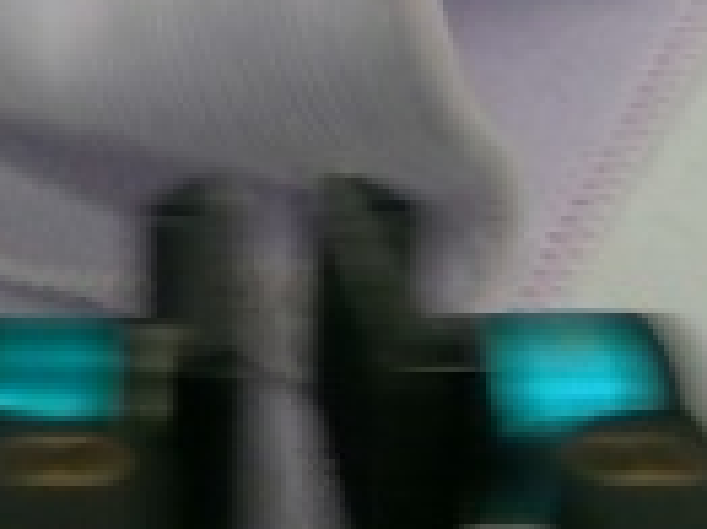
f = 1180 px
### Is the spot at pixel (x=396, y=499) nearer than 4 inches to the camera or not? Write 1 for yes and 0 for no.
1

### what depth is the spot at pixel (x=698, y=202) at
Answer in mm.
150

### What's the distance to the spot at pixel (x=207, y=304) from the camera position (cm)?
8.2

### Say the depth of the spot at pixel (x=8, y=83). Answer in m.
0.121

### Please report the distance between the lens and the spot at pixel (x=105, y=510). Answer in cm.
6.1

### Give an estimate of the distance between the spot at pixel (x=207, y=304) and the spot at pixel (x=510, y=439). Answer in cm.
2.2

